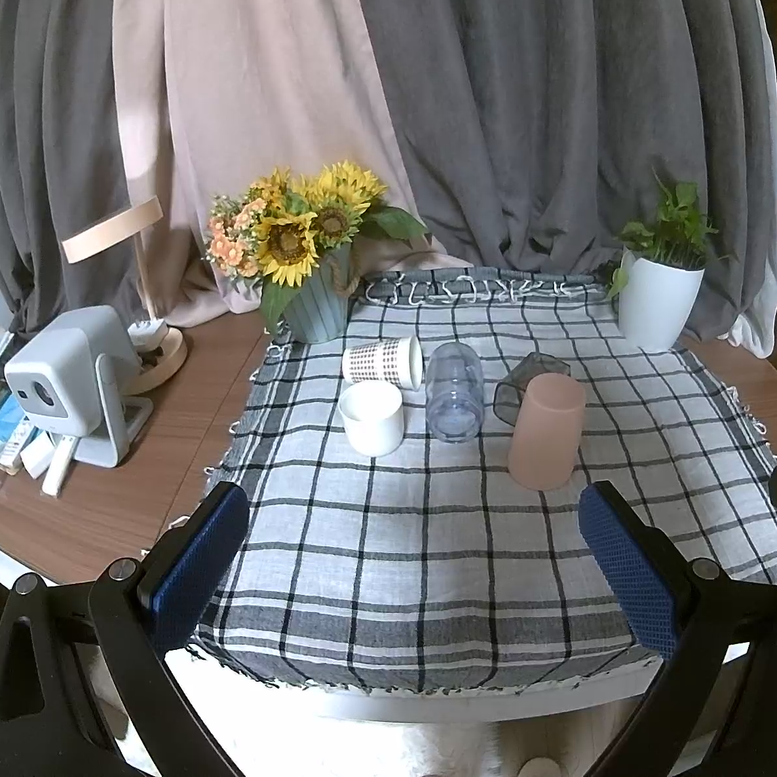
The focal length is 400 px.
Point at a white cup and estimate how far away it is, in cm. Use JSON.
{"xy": [372, 405], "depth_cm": 44.0}
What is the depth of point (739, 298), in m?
0.512
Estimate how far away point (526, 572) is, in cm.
31.3
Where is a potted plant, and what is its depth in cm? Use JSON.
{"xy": [656, 281], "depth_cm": 49.4}
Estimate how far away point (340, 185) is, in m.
0.524
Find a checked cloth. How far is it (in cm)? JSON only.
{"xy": [416, 568], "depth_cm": 32.5}
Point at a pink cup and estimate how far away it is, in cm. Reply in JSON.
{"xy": [550, 420], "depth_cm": 33.7}
